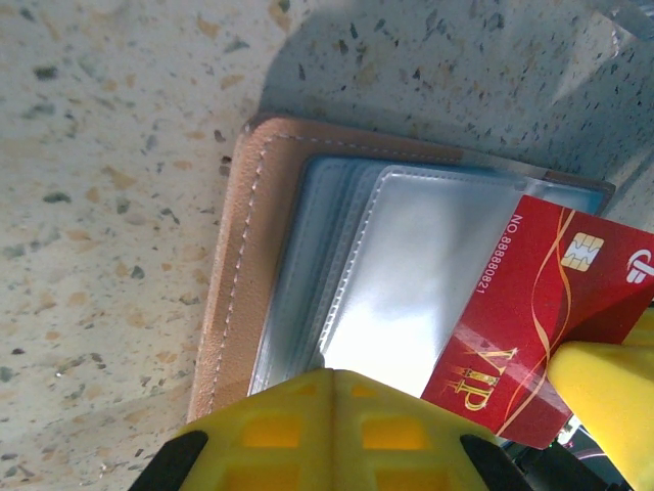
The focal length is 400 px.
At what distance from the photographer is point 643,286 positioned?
0.388 feet

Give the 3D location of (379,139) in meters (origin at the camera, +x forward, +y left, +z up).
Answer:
(0.075, -0.010, 0.020)

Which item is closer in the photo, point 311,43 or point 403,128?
point 311,43

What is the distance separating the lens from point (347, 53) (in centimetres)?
6.9

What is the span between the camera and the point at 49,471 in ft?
0.243

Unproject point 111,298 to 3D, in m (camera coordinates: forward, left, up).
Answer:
(0.065, 0.035, -0.009)

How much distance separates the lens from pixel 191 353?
81 mm

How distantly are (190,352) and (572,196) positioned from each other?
125mm

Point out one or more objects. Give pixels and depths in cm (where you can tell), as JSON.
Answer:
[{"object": "red card", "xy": [542, 307], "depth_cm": 12.1}, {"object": "card holder", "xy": [235, 276], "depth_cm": 7.1}, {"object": "clear sleeves", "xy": [409, 276]}]

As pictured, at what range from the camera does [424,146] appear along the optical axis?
8.4 cm

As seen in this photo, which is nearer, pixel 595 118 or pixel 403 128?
pixel 403 128

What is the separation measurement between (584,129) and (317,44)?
0.117 meters

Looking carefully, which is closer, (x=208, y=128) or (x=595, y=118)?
(x=208, y=128)

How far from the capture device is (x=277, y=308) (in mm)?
76

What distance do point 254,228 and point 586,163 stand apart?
143mm

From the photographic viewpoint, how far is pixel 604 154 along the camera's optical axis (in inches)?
6.23

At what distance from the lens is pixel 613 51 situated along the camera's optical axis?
0.123 meters

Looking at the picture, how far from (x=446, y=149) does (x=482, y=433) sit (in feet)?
0.191
